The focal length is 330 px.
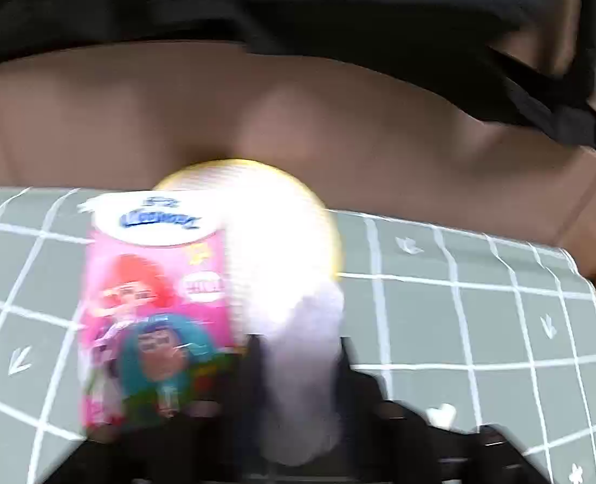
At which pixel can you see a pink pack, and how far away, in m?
(156,321), 0.100 m

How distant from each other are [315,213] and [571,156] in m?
0.191

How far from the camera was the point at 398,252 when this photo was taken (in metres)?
0.185

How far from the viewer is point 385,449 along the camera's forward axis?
66 mm

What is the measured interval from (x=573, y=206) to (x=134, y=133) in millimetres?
319

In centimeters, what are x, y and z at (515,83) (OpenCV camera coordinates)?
(11.2, -8.3, 13.1)

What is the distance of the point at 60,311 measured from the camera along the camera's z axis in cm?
12.7

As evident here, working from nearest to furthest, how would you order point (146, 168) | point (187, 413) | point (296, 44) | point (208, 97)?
point (187, 413), point (296, 44), point (208, 97), point (146, 168)

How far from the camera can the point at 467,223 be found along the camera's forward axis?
8.45 inches

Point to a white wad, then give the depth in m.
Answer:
(303,380), 0.101 m

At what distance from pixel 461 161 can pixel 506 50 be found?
0.246ft

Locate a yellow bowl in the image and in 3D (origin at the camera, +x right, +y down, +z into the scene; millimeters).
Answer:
(295, 223), at (-1, -9, 161)

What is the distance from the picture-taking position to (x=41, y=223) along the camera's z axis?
15.8cm

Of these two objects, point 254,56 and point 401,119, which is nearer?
point 254,56

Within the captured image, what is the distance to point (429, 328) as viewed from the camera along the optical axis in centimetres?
15.5

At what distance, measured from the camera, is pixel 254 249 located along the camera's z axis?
0.476 ft

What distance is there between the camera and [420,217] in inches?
8.33

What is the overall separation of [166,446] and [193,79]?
157 millimetres

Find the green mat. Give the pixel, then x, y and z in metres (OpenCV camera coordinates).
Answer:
(484,326), at (0.103, 0.045, 0.159)

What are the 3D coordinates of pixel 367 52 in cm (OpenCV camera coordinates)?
(3.0, -8.2, 12.6)

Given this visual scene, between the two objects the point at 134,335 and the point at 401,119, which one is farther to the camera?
the point at 401,119
